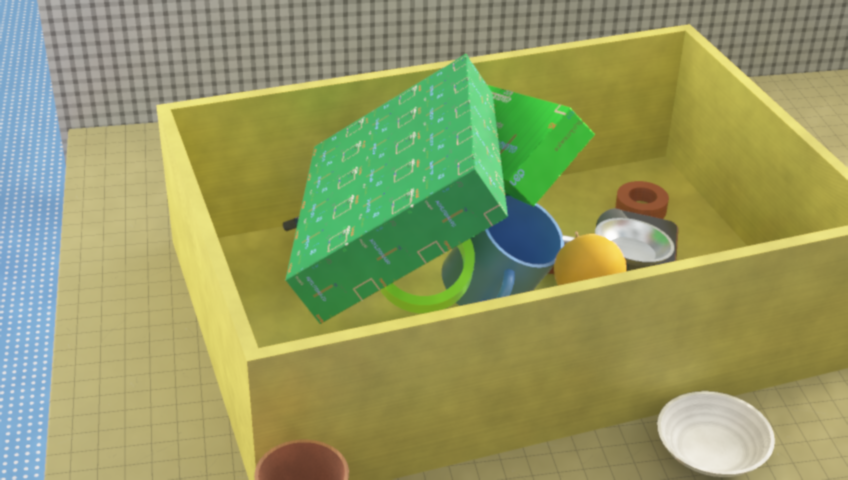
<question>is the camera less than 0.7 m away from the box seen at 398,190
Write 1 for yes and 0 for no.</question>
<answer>0</answer>
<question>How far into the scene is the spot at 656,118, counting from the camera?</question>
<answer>1.5 m.</answer>
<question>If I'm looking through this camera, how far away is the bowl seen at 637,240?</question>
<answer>1.3 m.</answer>
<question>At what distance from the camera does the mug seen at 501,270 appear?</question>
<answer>1.2 m.</answer>
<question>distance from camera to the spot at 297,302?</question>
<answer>1.3 m.</answer>
